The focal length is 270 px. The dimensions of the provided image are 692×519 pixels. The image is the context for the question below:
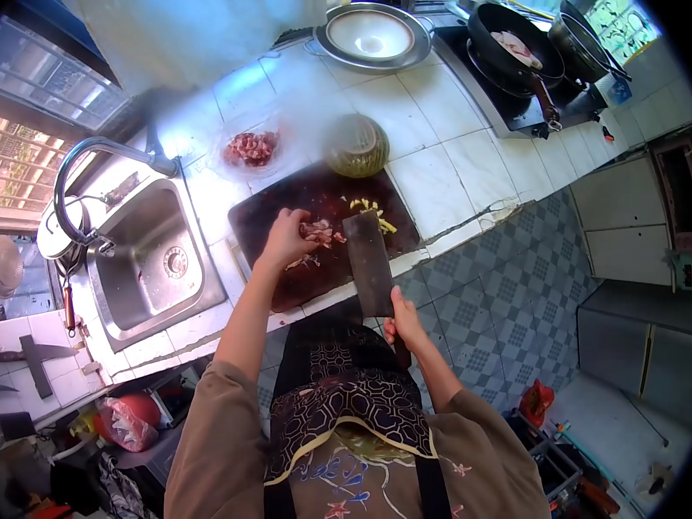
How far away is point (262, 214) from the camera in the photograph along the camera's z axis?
1.779ft

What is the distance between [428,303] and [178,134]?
128.9cm

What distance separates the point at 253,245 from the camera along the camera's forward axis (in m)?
0.547

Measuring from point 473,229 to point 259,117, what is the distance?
1.895ft

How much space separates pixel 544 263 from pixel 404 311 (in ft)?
4.747

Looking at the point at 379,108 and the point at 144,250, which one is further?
the point at 144,250

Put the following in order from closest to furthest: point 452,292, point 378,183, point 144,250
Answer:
point 378,183 < point 144,250 < point 452,292

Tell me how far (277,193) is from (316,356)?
394 mm

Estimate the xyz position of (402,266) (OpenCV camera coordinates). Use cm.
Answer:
(12.2, 1.5, 57.4)

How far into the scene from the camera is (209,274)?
56.8 cm

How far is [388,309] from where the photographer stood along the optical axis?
0.506 meters

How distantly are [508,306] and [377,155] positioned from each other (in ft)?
4.223

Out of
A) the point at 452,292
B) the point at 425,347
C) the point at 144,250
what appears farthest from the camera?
the point at 452,292

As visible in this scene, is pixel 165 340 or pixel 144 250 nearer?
pixel 165 340

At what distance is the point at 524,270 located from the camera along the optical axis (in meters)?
1.318

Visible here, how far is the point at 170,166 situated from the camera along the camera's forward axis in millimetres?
521

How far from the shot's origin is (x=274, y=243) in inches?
17.10

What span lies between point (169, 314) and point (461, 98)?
95.6cm

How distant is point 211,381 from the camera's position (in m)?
0.303

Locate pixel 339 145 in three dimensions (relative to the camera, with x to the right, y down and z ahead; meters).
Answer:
(-0.011, -0.231, 0.507)

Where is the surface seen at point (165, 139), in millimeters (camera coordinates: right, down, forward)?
(-490, -339, 558)

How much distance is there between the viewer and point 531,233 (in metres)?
1.289

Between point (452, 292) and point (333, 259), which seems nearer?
point (333, 259)
